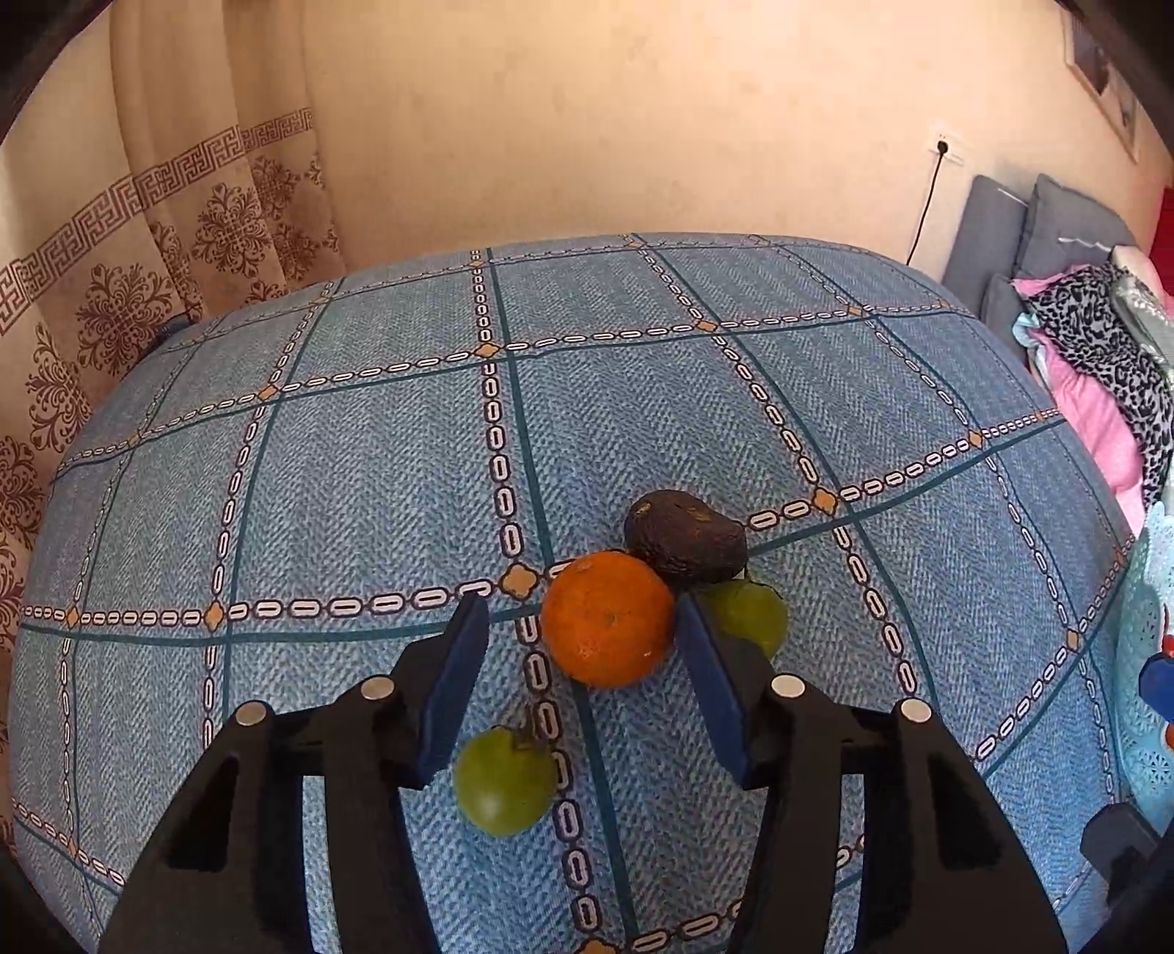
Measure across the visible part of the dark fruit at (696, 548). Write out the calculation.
Physical size ≈ 4.0 cm
Edge pixels: (629, 508), (737, 573)
Size in pixels = √((737 - 629)² + (573 - 508)²) = 126 px
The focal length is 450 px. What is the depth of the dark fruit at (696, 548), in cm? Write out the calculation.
Distance from the camera = focal length × physical size / size in pixels = 450 × 4.0 / 126 = 14.3 cm
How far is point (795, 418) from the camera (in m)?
0.197
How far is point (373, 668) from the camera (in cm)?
12.8
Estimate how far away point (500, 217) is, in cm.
82.7
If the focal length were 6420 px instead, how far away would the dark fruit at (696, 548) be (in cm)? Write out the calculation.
Distance from the camera = focal length × physical size / size in pixels = 6420 × 4.0 / 126 = 203.8 cm
